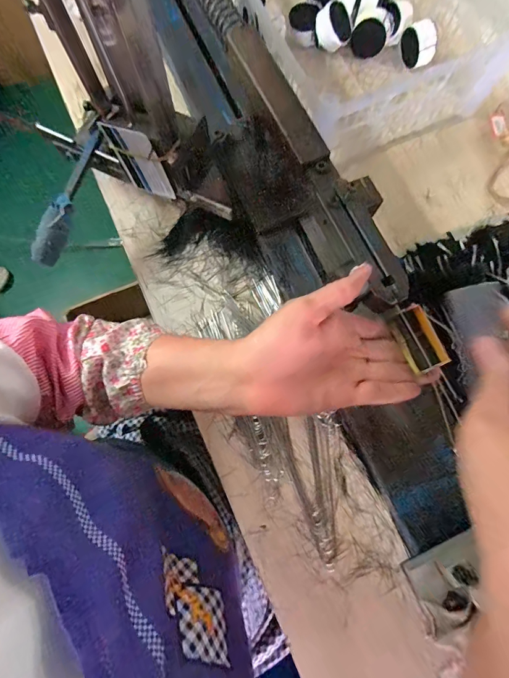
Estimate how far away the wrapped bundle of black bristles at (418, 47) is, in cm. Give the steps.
Endpoints: (419, 20), (418, 68)
Actual span ~ 6.6 cm
Span in the image = sqrt((419 - 418)**2 + (68 - 20)**2) = 48 px
Focal length ~ 350 px
Distance = focal length * actual span / span in the image = 350 * 6.6 / 48 = 48.1 cm
